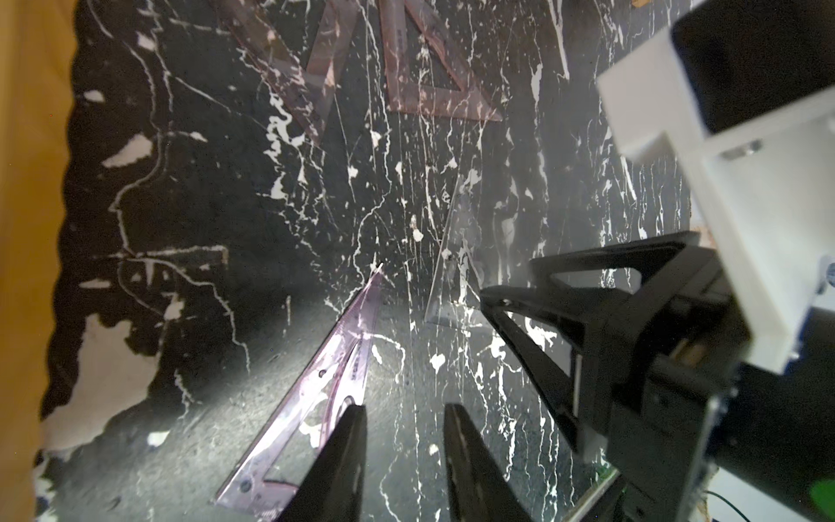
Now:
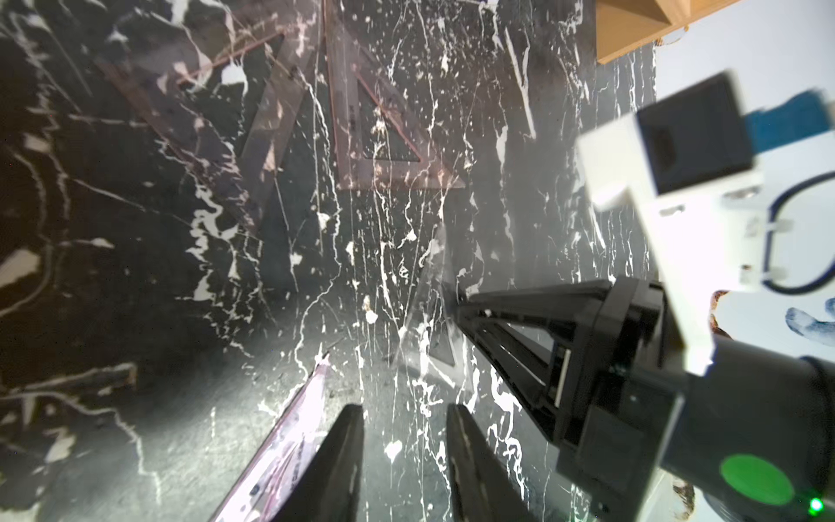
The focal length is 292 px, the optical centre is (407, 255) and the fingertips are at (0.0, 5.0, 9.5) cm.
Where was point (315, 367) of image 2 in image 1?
[371, 274]
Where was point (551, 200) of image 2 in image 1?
[583, 145]
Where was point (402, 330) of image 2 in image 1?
[445, 252]
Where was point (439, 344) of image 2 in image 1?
[478, 269]
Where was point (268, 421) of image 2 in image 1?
[333, 316]
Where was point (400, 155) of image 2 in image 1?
[443, 83]
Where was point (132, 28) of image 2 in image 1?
out of view
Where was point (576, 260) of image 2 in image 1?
[606, 208]
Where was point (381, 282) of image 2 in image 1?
[426, 204]
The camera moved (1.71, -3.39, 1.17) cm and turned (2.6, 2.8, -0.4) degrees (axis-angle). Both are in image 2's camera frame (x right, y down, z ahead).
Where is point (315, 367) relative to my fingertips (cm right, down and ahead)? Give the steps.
Same point in image 1: (371, 274)
Lens distortion: small
Corrected for the turn = (371, 274) rotated by (-2.6, -2.8, 0.4) degrees = (356, 287)
Parallax in y = 287 - 367 = -80 px
Pixels from centre = 287 - 255 = 32 px
Depth = (focal length × move down - pixels from centre × move ahead) / parallax = (292 × (-3.39) - 32 × 1.17) / (-80) = (-989.88 - 37.44) / (-80) = -1027.32 / (-80) = 12.8 cm
Right of the camera ≈ -4.0 cm
Down from the camera ≈ 4.6 cm
From the fingertips = (right, down, depth) - fingertips = (-4.0, 4.6, 12.8) - (0.0, 5.0, 9.5) = (-4.0, -0.4, 3.3) cm
Between the fingers? no
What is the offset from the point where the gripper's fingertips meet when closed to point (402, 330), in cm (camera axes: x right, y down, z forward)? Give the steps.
Same point in image 1: (445, 252)
Lens distortion: small, but non-square pixels can throw off triangulation
Depth ≈ 16.8 cm
Right of the camera ≈ -0.3 cm
Down from the camera ≈ 4.1 cm
From the fingertips = (right, down, depth) - fingertips = (-0.3, 4.1, 16.8) - (0.0, 5.0, 9.5) = (-0.3, -0.9, 7.3) cm
Between the fingers? no
